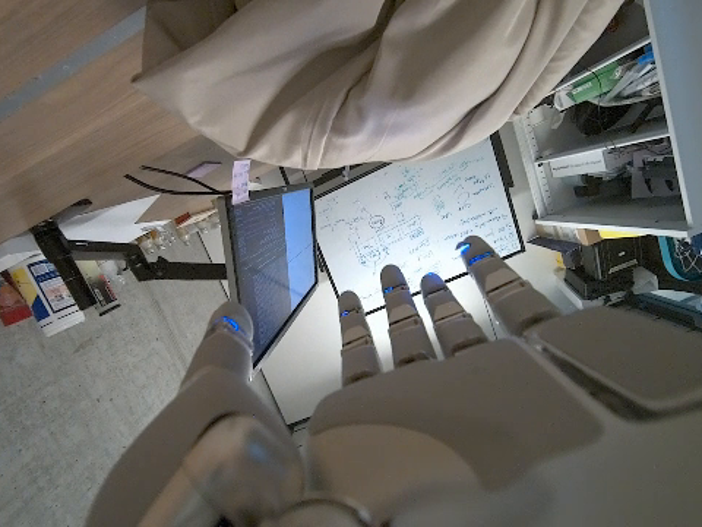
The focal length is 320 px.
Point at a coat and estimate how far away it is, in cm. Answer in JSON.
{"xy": [399, 73], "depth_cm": 18.8}
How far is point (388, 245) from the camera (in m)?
2.068
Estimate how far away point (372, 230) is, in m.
2.055
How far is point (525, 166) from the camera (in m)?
1.985
